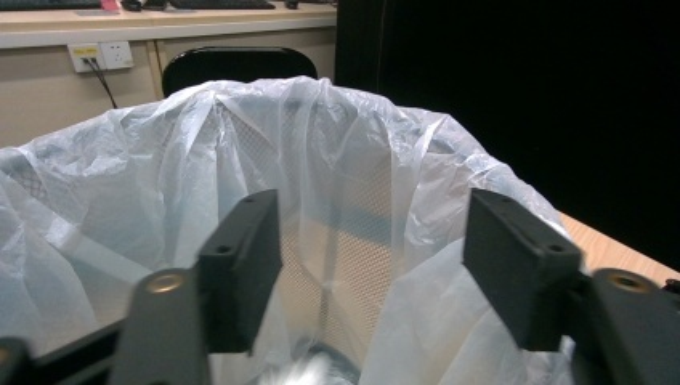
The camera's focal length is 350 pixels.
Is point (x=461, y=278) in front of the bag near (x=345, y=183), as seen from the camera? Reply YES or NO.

YES

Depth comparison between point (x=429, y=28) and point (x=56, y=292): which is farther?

Point (x=429, y=28) is more distant.

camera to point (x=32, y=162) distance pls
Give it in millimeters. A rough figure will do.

The camera is 164 mm from point (x=32, y=162).

